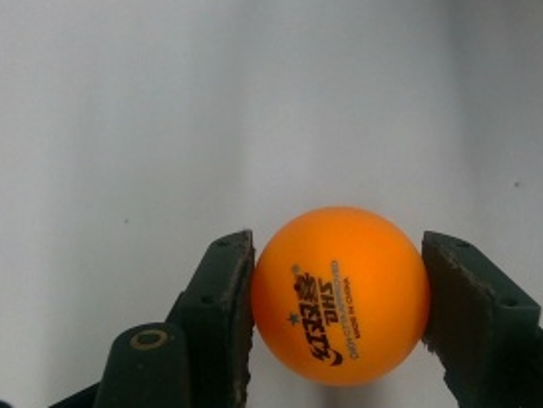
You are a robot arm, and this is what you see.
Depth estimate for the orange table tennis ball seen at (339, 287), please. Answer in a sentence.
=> The depth of the orange table tennis ball seen at (339, 287) is 7.3 centimetres.
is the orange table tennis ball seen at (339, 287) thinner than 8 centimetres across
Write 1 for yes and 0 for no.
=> 1
